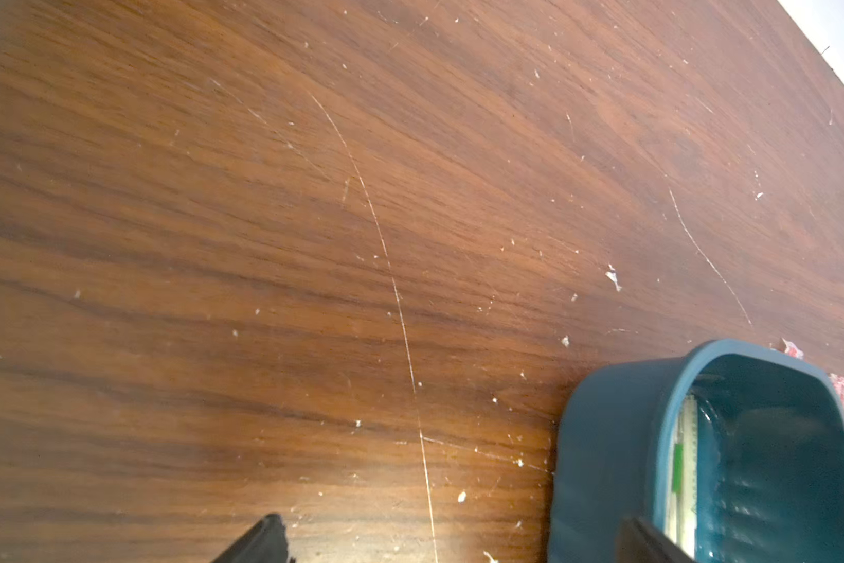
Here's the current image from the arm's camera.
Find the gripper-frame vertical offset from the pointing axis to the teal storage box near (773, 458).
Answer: Down by 69 millimetres.
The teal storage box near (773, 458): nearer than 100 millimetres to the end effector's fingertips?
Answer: No.
